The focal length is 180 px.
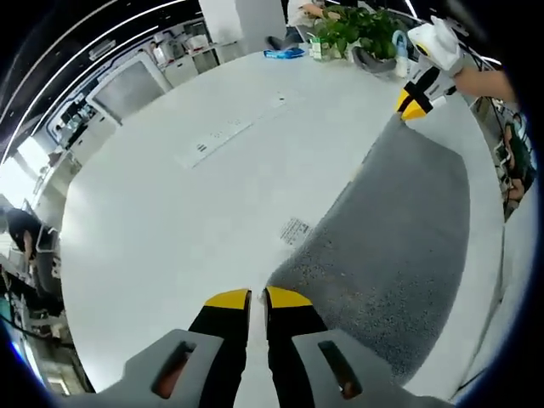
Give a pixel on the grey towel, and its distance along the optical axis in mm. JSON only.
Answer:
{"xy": [400, 230], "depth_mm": 131}

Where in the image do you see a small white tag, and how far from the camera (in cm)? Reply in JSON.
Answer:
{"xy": [294, 230], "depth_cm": 18.3}

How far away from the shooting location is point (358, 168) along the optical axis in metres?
0.211

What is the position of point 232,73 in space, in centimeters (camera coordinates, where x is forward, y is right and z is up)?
(53.0, -12.2, 49.5)

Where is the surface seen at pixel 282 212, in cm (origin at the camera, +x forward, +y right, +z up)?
(19.8, 1.9, -0.6)

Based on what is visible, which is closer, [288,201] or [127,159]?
[288,201]

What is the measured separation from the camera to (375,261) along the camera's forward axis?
0.395 feet

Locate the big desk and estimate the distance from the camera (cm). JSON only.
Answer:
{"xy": [153, 221], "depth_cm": 22.4}

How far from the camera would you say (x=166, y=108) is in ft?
1.531

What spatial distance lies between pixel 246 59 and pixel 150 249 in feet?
2.996

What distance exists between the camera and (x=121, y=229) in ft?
0.748

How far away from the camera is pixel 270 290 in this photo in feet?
0.332

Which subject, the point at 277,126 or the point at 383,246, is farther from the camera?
the point at 277,126

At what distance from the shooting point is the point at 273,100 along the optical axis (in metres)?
0.339

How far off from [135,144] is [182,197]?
0.321 metres

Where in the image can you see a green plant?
(353,26)

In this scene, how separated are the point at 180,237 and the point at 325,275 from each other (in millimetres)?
170

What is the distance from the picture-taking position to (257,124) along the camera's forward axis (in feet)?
0.971

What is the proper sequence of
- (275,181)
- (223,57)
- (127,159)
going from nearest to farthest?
(275,181)
(127,159)
(223,57)

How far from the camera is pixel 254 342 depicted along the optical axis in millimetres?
131

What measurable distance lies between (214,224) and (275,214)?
72mm
